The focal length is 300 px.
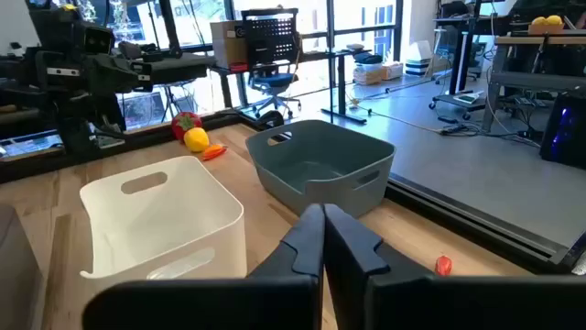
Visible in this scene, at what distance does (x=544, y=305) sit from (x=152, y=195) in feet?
1.442

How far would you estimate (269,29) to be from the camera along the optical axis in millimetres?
2052

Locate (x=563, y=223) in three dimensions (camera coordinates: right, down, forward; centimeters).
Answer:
(151.3, 32.9, 167.7)

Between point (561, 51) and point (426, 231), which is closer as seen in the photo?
point (426, 231)

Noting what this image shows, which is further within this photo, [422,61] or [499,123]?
[422,61]

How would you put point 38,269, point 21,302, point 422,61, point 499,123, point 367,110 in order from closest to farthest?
point 21,302 → point 38,269 → point 499,123 → point 367,110 → point 422,61

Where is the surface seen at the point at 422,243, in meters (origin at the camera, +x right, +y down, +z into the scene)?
(0.143, 0.089, 0.339)

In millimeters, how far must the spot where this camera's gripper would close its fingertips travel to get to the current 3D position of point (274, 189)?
307

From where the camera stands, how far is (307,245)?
71mm

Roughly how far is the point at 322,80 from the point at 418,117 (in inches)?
69.31

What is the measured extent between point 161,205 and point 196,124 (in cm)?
30.9

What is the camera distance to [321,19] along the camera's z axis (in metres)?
3.649

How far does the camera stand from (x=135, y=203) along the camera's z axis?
39.7cm

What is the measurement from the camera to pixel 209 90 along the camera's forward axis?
3.401m

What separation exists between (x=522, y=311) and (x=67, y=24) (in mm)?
679

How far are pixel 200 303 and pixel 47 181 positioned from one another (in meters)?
0.708

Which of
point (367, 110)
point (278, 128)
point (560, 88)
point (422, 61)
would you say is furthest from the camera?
point (422, 61)

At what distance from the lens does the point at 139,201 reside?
0.400 m

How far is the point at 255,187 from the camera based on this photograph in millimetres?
484

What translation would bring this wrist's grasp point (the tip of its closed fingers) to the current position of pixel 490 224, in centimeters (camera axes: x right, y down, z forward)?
(20.9, 4.8, 22.7)

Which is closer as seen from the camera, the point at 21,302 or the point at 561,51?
the point at 21,302

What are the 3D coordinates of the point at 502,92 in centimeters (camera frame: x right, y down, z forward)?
(208.9, -75.1, 301.2)

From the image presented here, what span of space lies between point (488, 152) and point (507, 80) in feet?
2.389

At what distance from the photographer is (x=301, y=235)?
0.077 meters

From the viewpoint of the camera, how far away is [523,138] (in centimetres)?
273.4

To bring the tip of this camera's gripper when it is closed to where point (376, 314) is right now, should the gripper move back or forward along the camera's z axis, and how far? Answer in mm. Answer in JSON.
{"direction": "back", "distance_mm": 54}

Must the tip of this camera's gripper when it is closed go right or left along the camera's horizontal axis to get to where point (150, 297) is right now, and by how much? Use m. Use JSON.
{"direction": "left", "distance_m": 0.028}
